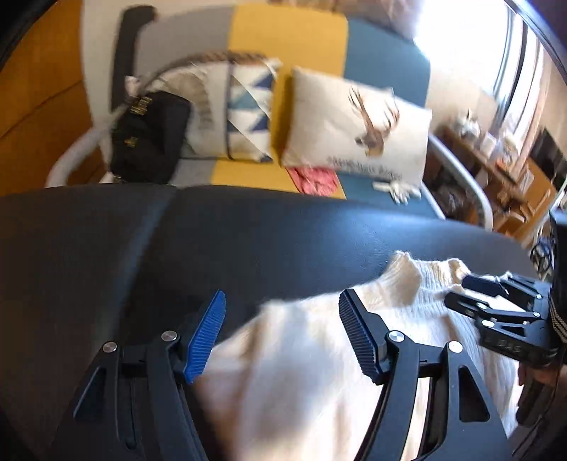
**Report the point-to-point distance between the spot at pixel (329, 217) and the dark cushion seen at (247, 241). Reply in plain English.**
Looks like 10.5cm.

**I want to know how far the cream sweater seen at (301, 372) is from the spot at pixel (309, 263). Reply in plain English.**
I get 10.9cm.

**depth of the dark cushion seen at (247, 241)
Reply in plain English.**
Looks like 22.8cm.

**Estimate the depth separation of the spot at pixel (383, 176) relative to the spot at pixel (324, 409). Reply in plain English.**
About 51.4cm.

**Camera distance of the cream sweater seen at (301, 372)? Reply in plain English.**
It's about 14.0cm away.

